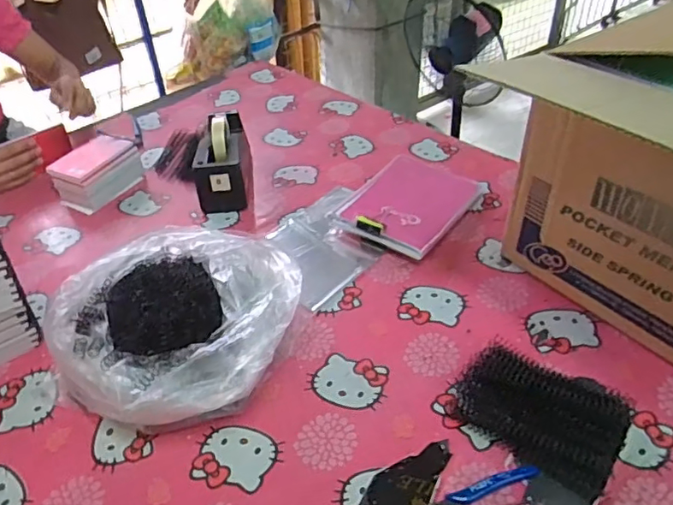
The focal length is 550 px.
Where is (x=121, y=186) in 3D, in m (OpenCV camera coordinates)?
(-0.386, -0.119, 0.968)

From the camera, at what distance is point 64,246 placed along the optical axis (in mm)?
861

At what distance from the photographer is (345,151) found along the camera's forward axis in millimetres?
1061

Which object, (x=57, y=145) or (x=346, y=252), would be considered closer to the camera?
(x=346, y=252)

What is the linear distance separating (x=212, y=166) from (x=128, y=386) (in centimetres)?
40.6

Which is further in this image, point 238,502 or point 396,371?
point 396,371

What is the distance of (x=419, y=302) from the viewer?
745mm

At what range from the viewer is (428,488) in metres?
0.549

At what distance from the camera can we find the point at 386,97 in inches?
87.48

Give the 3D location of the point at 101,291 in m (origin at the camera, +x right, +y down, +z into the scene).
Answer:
(-0.299, 0.049, 0.682)

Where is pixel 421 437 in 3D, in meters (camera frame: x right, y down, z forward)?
(0.090, 0.197, 0.592)

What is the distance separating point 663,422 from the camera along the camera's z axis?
598 millimetres

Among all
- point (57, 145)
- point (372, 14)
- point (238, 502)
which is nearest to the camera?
point (238, 502)

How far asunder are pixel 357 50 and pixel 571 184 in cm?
166.5

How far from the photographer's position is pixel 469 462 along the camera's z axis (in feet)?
1.859

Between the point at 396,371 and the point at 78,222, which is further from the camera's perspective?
the point at 78,222

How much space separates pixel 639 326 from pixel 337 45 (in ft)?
6.039

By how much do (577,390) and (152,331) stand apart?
0.459 meters

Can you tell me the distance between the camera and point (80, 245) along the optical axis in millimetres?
874

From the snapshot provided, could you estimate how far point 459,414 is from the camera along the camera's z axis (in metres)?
0.608

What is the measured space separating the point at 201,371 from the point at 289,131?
66.9cm

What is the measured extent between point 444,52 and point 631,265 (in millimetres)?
1573

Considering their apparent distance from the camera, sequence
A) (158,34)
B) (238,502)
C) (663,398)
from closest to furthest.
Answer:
(238,502)
(663,398)
(158,34)
